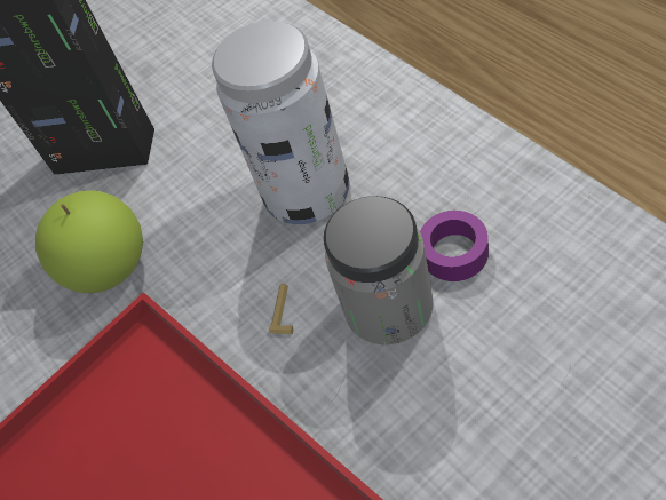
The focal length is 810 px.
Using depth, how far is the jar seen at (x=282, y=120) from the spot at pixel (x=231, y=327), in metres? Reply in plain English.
I get 0.157 meters.
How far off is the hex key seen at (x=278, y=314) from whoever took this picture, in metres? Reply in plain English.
It's about 0.575 meters away.
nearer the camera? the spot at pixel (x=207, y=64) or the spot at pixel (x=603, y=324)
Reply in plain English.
The spot at pixel (x=603, y=324) is nearer the lens.
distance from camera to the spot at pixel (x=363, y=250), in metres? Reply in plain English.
That's 0.484 meters.
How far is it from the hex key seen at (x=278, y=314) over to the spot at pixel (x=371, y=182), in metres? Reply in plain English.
Around 0.134 meters, point to point.
